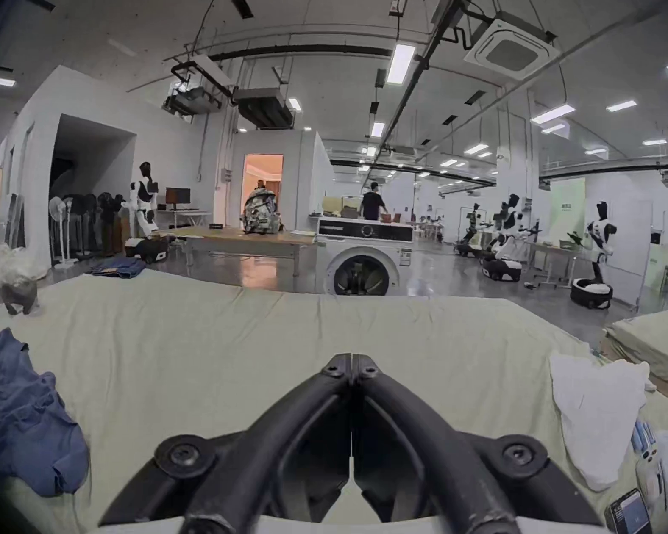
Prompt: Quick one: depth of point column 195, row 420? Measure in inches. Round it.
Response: Estimated at 12 inches.

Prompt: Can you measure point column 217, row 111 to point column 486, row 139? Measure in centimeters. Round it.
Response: I get 799 centimeters.

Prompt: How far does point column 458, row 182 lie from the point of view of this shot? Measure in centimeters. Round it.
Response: 669 centimeters.

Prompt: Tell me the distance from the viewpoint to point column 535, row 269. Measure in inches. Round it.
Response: It's roughly 170 inches from the lens.

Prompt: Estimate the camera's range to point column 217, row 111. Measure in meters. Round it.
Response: Approximately 4.90 meters.

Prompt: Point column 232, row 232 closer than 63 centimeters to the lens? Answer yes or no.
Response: No.

